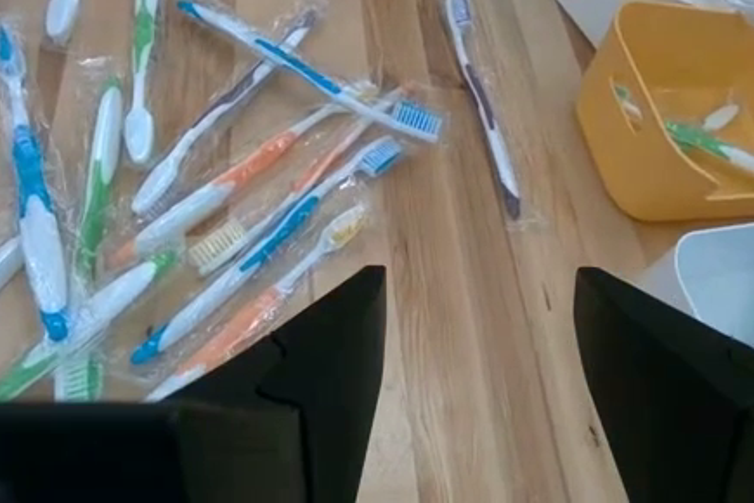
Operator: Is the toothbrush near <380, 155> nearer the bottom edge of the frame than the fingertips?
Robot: No.
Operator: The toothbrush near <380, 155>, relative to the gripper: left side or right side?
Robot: Left.
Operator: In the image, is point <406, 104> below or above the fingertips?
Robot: Above.
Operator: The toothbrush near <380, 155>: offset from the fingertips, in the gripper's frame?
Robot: 3.9cm to the left, then 4.1cm down, then 22.5cm forward.
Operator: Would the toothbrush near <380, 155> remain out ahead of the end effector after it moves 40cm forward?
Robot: No.
